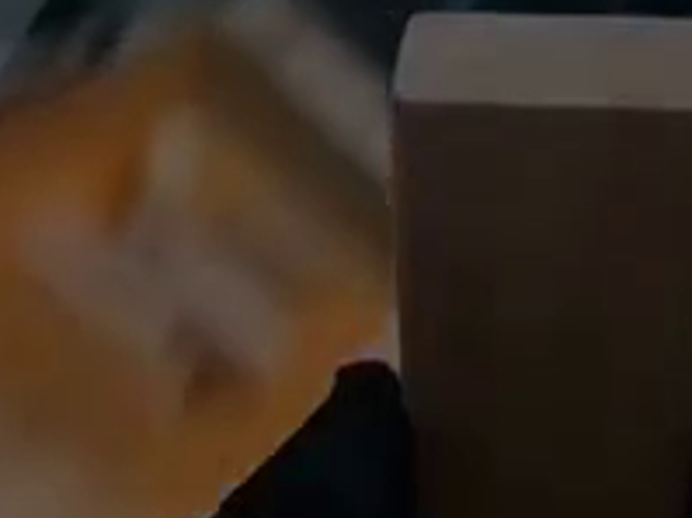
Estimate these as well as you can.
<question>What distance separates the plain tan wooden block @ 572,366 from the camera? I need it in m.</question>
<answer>about 0.087 m</answer>
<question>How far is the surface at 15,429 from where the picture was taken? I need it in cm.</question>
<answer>about 46.6 cm</answer>
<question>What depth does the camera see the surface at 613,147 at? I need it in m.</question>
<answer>about 0.076 m</answer>
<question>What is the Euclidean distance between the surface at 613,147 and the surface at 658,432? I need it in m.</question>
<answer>about 0.026 m</answer>
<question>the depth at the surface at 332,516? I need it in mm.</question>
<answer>about 73 mm</answer>
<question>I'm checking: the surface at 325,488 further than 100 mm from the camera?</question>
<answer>no</answer>
